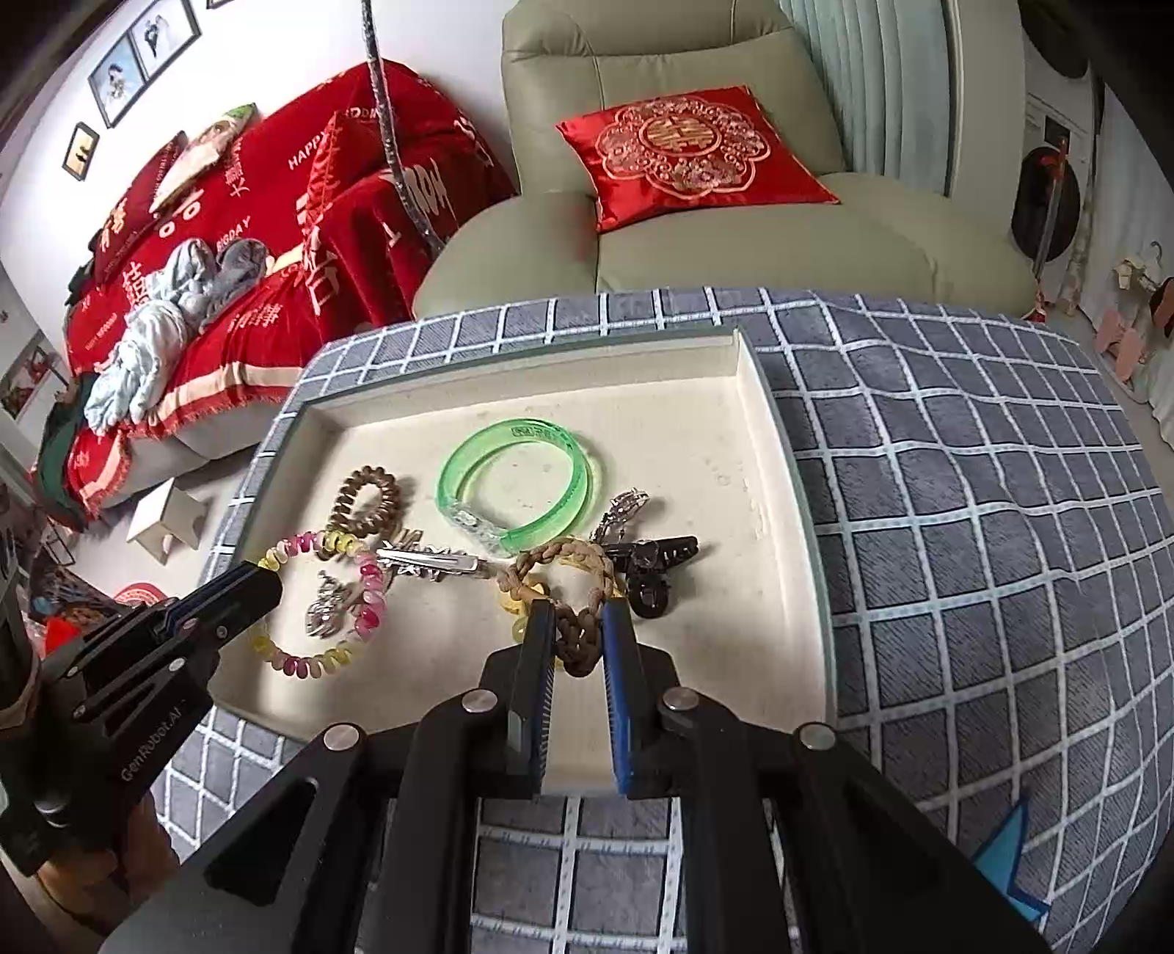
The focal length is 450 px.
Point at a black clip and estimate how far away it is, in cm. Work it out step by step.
Pixel: (642, 561)
Edge pixels: (649, 540), (659, 616)
Size in the image = sqrt((659 - 649)**2 + (616 - 540)**2) = 77 px
Actual size ~ 3.0 cm
Depth = focal length * actual size / size in the image = 450 * 3.0 / 77 = 17.5 cm
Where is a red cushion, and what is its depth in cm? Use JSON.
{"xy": [706, 147], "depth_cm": 55.7}
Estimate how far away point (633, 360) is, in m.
0.236
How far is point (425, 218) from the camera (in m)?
0.638
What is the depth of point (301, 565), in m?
0.229
